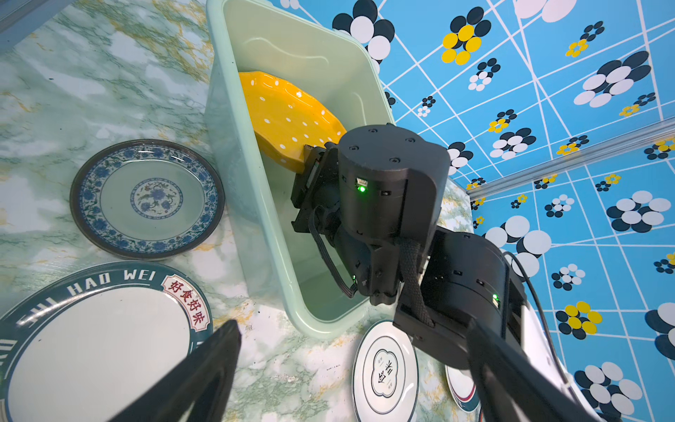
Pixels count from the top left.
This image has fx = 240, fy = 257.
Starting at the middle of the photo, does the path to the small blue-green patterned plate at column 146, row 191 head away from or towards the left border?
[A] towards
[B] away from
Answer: A
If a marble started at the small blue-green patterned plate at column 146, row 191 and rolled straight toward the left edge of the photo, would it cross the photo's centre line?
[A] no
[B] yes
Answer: A
